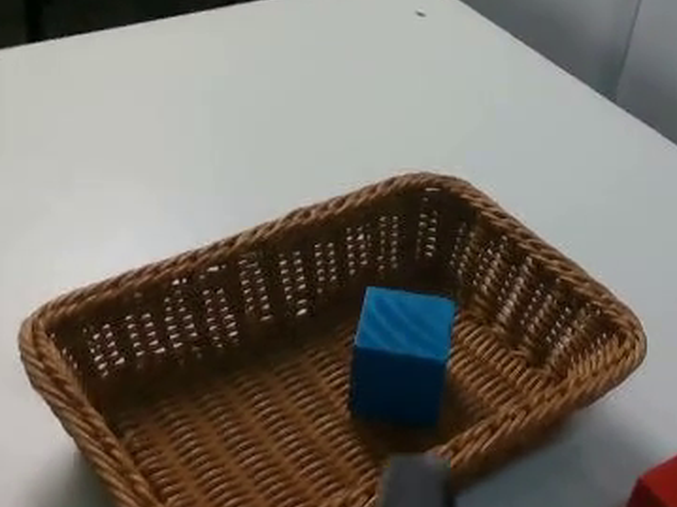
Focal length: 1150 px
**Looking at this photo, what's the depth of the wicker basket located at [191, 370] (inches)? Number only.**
25.2

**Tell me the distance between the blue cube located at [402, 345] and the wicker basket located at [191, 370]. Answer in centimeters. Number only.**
12.6

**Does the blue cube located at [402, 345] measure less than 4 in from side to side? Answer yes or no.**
yes

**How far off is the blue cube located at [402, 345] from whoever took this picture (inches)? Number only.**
23.3

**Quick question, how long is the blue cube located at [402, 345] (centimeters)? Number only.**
7.0

